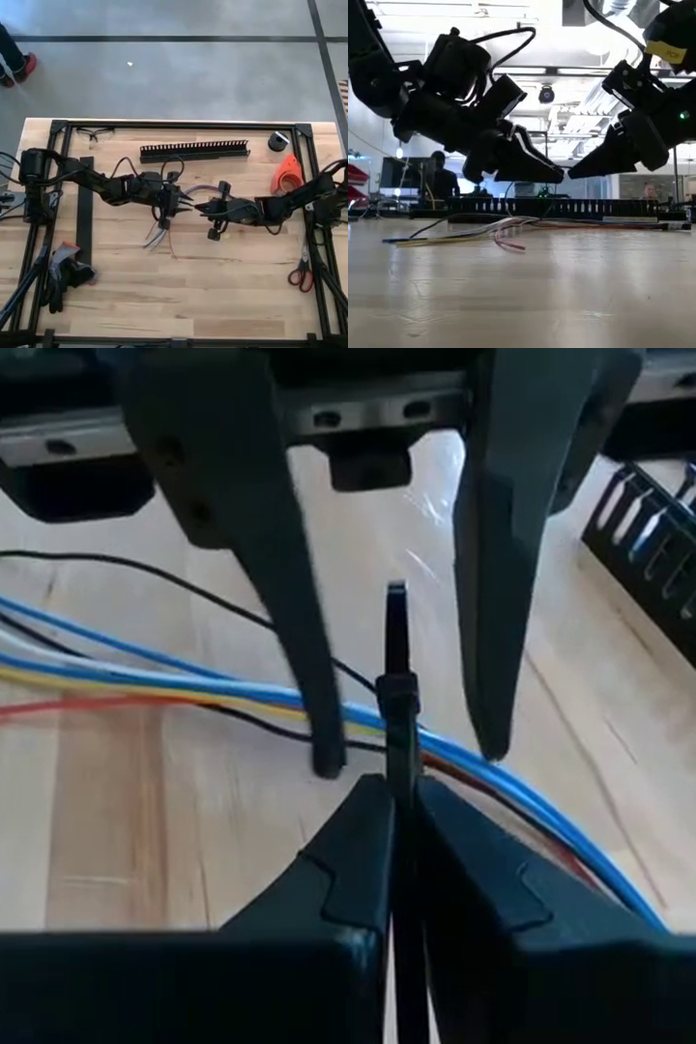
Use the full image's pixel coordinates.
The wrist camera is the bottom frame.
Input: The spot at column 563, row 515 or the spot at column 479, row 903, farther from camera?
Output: The spot at column 563, row 515
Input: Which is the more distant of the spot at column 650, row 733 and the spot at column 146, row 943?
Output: The spot at column 650, row 733
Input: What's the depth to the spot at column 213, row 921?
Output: 6.3 in
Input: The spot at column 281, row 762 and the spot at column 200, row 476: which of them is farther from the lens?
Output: The spot at column 281, row 762
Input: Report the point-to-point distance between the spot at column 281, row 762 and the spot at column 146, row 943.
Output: 6.5 in
